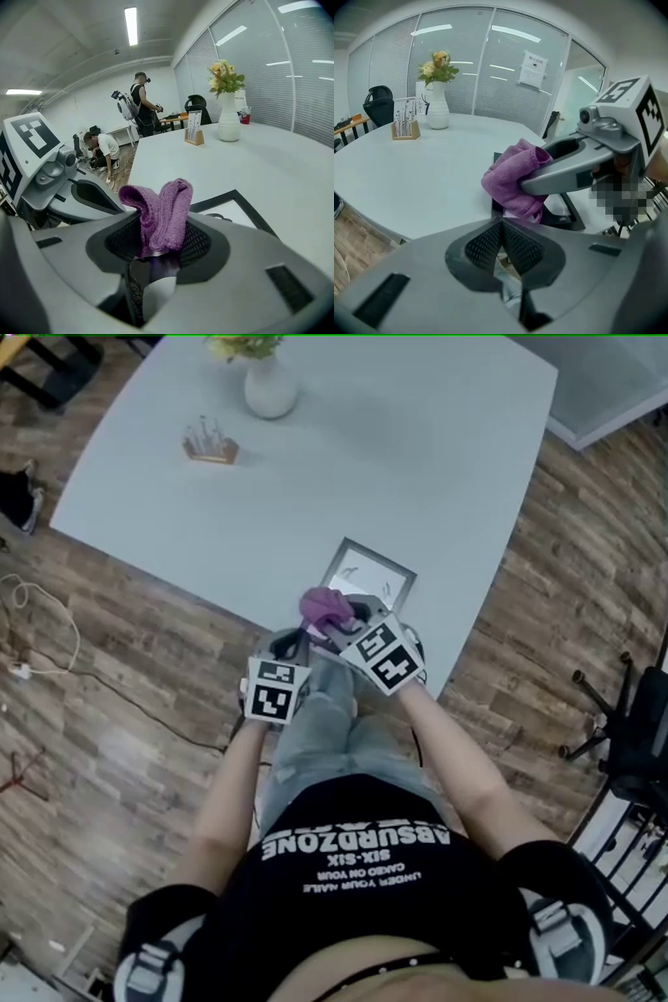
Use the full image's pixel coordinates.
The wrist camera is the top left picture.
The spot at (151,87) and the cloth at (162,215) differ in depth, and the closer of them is the cloth at (162,215).
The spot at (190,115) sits 0.43 metres from the camera.
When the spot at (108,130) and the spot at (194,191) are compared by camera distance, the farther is the spot at (108,130).
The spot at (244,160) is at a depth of 0.25 metres.
